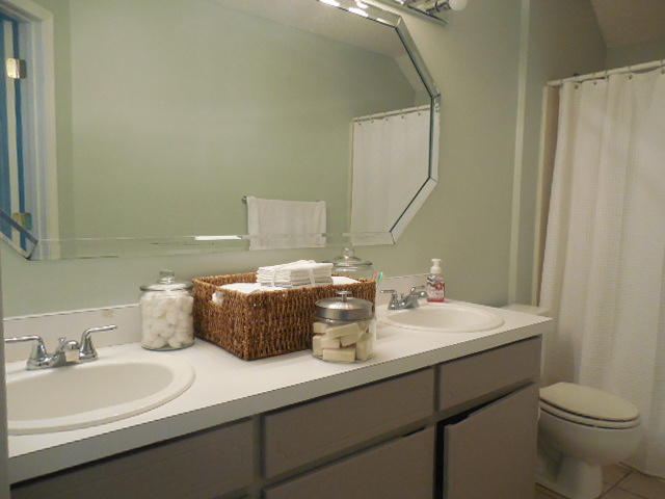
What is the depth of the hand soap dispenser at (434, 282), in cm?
209.4
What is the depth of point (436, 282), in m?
2.066
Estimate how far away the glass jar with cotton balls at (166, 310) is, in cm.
135.8
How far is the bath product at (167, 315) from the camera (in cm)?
135.8
